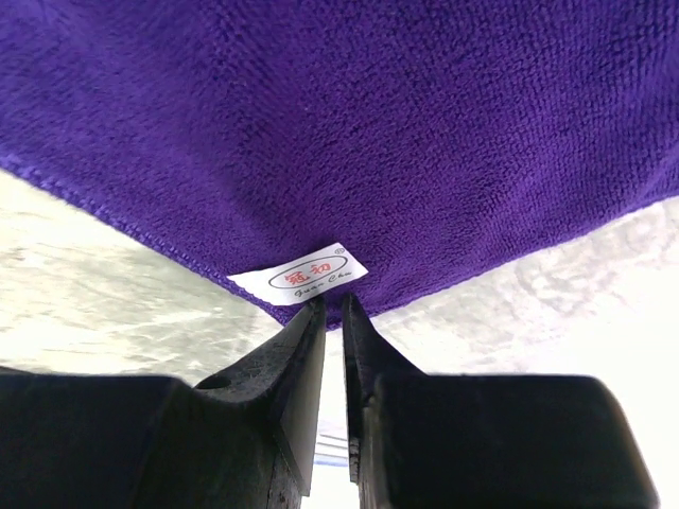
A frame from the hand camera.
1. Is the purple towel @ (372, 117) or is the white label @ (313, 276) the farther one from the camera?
The white label
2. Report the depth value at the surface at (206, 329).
Approximately 15.6 centimeters
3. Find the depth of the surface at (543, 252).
Approximately 14.4 centimeters
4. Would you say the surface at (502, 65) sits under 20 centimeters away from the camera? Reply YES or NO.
YES
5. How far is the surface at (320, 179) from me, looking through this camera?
Approximately 9.9 centimeters
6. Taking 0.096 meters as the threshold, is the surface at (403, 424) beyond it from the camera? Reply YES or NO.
NO
